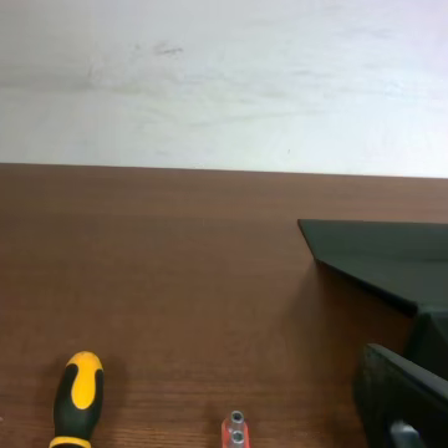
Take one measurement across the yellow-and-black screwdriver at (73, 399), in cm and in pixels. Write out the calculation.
True span ≈ 2.7 cm
Edges: (56, 397), (100, 403)
Apparent span = √((100 − 56)² + (403 − 397)²) = 44 px
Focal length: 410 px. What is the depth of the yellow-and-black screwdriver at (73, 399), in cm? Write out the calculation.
Distance from the camera = focal length × true span ÷ apparent span = 410 × 2.7 ÷ 44 = 25.2 cm
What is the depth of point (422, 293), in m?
0.30
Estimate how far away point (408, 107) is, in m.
0.56
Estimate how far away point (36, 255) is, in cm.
42.4
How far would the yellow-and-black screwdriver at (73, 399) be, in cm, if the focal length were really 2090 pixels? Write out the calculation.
Distance from the camera = focal length × true span ÷ apparent span = 2090 × 2.7 ÷ 44 = 128.2 cm
